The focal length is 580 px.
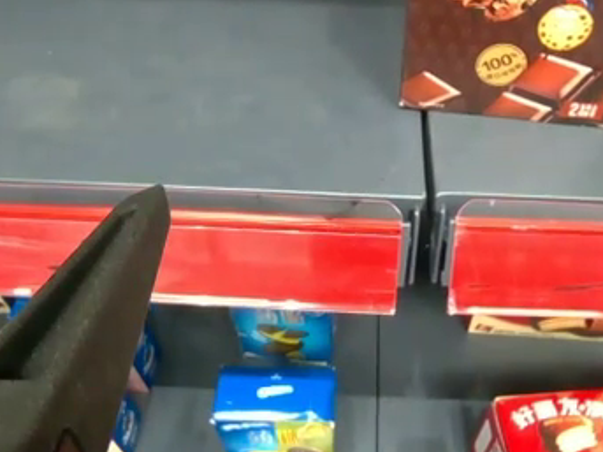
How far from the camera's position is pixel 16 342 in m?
0.084

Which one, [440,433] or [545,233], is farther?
[440,433]

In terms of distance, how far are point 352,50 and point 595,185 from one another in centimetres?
13.0

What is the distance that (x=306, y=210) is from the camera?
219 millimetres

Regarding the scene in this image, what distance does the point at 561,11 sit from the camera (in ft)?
0.646

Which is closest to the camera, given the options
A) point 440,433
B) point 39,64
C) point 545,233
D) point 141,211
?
point 141,211

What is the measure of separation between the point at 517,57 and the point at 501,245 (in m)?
0.073

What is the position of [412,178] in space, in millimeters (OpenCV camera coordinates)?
(43, -18, 221)

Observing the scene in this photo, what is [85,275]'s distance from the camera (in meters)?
0.098

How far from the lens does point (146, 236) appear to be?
113 millimetres

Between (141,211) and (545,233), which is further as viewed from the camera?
(545,233)

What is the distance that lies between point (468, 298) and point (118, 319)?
0.505ft

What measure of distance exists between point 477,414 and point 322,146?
1.409ft

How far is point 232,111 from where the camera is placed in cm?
25.4

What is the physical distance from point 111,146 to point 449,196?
0.454 feet

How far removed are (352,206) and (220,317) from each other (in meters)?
0.461

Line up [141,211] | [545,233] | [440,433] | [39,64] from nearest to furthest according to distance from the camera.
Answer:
1. [141,211]
2. [545,233]
3. [39,64]
4. [440,433]

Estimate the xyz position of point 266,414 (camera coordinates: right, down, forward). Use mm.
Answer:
(-27, 147, 455)

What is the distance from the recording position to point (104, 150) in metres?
0.243

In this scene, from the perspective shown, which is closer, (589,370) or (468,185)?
(468,185)

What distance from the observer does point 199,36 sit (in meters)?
0.293

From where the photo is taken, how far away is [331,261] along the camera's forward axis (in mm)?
222

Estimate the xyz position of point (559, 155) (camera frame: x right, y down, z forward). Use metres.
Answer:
(0.104, -0.028, 0.222)
